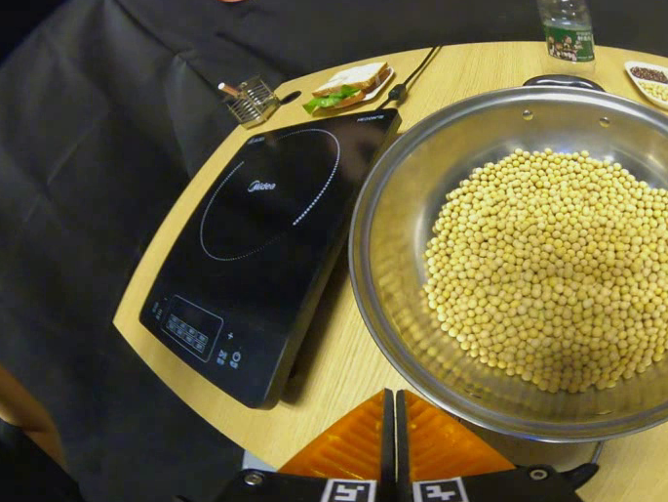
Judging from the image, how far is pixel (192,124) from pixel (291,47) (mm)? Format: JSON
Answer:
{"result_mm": 442}
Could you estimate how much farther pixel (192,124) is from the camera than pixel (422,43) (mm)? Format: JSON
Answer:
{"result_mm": 319}
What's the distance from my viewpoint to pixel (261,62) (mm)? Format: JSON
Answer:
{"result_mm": 710}
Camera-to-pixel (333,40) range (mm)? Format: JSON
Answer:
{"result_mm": 633}
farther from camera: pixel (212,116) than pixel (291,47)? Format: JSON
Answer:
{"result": true}
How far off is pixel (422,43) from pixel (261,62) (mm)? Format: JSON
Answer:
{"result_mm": 409}
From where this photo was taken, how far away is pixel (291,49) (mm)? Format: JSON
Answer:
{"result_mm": 667}
